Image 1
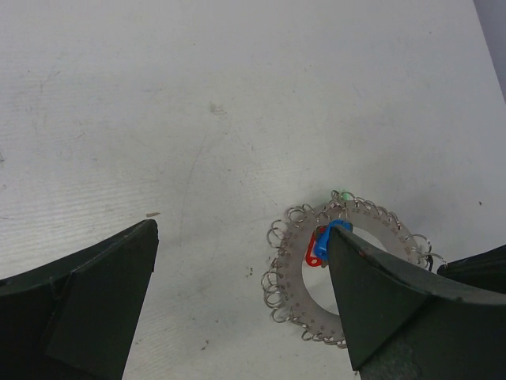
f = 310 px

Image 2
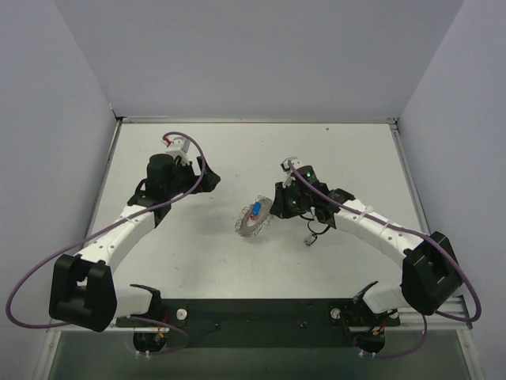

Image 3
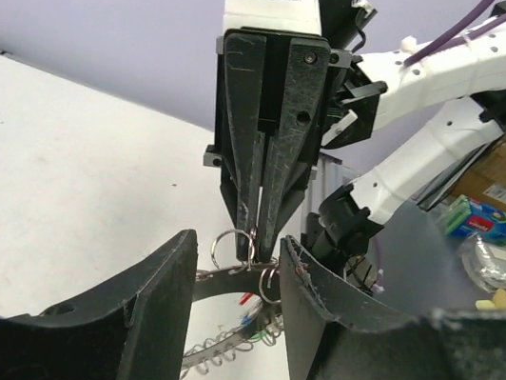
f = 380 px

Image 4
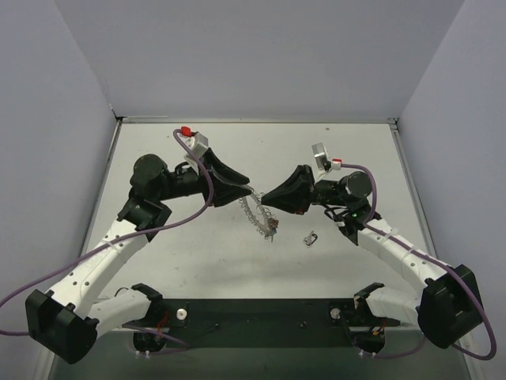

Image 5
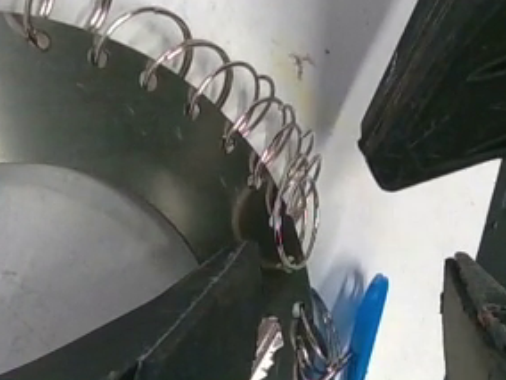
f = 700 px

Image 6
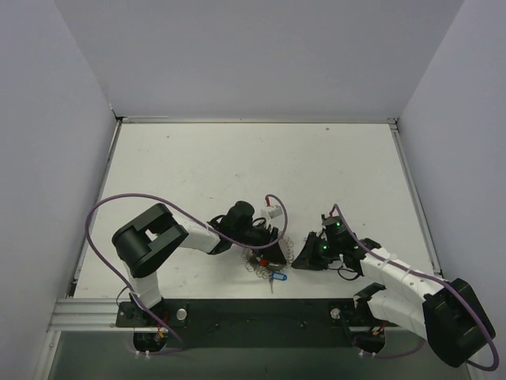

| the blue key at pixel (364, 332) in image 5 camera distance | 0.193 meters |
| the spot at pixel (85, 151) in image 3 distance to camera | 0.640 meters |
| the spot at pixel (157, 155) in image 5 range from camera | 0.155 meters |
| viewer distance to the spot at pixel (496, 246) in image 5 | 0.253 meters |
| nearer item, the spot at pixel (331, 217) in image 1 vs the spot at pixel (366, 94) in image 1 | the spot at pixel (331, 217) in image 1 |
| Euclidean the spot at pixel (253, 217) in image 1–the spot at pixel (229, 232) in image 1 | 0.031 meters |
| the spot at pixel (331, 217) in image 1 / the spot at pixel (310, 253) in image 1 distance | 0.043 meters |
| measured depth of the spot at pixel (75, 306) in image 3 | 0.075 meters |
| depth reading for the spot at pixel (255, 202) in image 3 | 0.193 meters |
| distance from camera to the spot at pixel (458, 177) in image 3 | 0.784 meters |
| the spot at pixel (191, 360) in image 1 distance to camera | 0.278 meters |
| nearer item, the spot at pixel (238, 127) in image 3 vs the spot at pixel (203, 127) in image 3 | the spot at pixel (238, 127) in image 3 |
